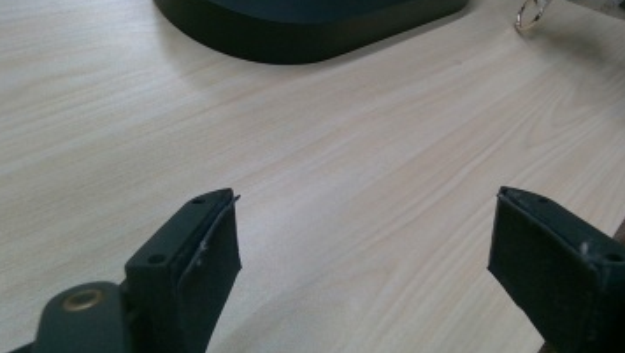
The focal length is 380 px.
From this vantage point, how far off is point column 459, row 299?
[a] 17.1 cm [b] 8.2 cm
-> a
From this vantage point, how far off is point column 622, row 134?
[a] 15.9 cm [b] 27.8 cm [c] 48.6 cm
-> b
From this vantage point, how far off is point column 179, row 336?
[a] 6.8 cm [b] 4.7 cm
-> a
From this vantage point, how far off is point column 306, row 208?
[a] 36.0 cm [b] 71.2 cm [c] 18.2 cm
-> c
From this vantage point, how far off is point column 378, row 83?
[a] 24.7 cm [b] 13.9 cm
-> a
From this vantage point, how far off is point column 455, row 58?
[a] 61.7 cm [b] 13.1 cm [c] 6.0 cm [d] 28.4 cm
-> d
